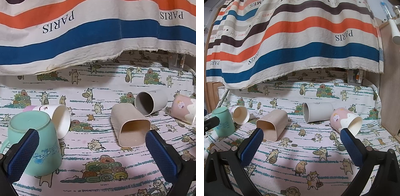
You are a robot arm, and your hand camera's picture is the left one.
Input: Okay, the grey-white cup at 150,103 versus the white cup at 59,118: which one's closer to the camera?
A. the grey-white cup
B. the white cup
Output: B
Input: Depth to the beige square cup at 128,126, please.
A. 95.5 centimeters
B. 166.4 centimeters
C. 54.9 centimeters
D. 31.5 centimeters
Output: D
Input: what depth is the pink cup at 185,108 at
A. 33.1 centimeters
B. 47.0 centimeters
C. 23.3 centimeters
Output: A
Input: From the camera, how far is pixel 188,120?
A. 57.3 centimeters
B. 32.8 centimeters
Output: B
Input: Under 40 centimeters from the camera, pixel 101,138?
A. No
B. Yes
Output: B
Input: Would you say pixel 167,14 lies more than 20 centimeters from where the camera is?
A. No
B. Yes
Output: B
